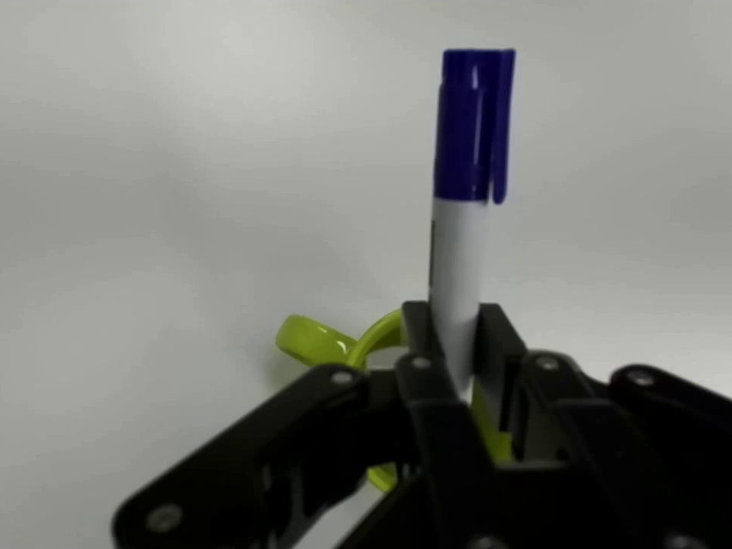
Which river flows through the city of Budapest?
The Danube flows through Budapest.

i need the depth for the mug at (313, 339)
Its depth is about 250 millimeters.

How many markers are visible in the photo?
One marker

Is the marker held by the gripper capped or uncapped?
The marker is capped.

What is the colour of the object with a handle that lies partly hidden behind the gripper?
The object is yellowish green.

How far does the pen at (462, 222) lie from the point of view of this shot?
It's about 148 millimeters away.

